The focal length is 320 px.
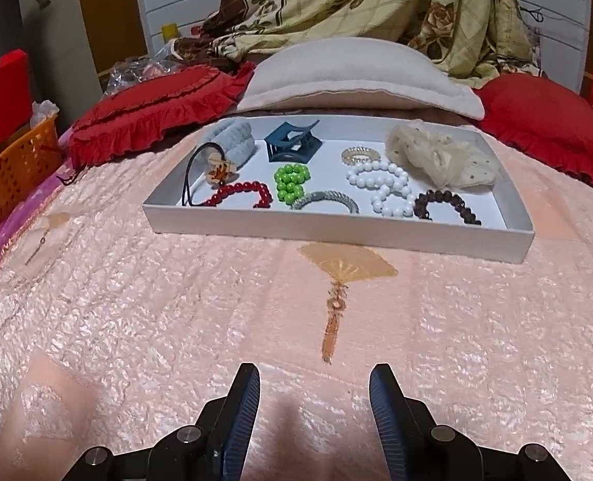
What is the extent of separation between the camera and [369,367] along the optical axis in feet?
0.550

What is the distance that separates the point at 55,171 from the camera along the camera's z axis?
1.736 ft

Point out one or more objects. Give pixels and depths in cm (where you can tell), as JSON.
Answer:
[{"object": "red bead bracelet", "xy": [239, 193]}, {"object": "cream scrunchie", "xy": [442, 157], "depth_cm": 28.9}, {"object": "white tray", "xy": [338, 227], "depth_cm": 24.4}, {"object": "grey bracelet", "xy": [327, 196]}, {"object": "dark bead bracelet", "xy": [450, 201]}]

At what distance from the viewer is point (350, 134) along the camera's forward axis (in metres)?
0.400

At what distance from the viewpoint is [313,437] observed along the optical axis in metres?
0.139

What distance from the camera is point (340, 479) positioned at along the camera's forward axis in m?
0.120

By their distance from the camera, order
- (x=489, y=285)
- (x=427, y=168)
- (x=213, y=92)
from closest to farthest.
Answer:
1. (x=489, y=285)
2. (x=427, y=168)
3. (x=213, y=92)

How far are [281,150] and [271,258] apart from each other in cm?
16.3

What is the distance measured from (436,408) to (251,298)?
0.138 meters

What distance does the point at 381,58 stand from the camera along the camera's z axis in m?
0.434

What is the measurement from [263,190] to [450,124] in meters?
0.321

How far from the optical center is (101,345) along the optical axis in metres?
0.196

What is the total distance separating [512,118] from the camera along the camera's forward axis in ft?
1.298

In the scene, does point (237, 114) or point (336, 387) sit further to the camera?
point (237, 114)

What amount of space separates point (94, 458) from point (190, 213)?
8.98 inches

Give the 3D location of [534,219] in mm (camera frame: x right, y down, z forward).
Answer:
(230, -31, 250)

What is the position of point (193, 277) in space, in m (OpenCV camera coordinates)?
(-0.079, 0.027, 0.237)

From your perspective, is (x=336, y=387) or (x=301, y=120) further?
(x=301, y=120)
